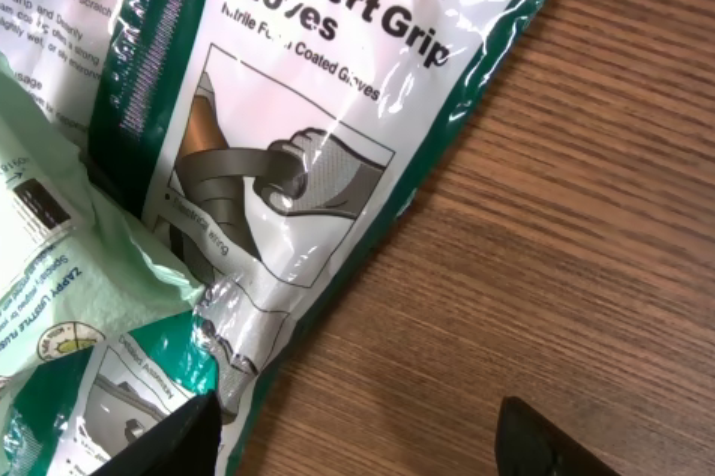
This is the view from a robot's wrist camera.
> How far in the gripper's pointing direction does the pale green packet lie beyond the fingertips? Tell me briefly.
1.2 centimetres or so.
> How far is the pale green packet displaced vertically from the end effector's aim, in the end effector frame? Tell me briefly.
The pale green packet is 2.6 centimetres up.
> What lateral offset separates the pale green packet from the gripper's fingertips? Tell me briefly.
That's 6.5 centimetres to the left.
